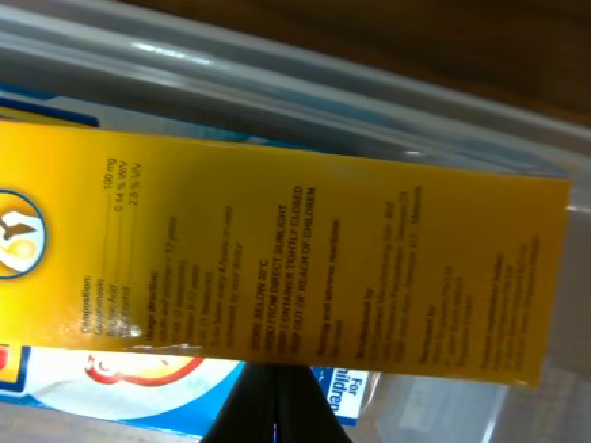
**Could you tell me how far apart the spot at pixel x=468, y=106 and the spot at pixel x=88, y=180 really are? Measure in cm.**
About 13.7cm, straight-line.

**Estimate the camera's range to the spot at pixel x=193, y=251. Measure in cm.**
Roughly 7.8cm.

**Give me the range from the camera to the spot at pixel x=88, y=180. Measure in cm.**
Looks like 7.5cm.

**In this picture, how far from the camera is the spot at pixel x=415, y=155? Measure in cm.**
Somewhere near 16.6cm.

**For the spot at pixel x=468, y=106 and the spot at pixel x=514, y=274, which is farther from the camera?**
It's the spot at pixel x=468, y=106.

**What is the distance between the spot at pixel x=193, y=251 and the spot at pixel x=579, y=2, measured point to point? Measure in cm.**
It's about 16.4cm.

